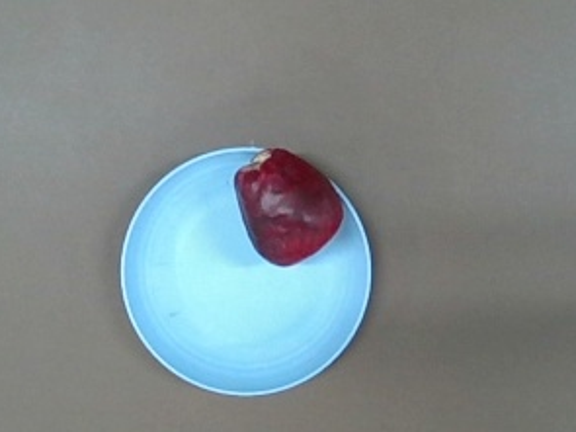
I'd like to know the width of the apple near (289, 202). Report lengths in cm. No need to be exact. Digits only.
7

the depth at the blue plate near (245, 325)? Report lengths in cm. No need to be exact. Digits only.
63

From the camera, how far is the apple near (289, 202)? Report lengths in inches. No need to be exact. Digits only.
21

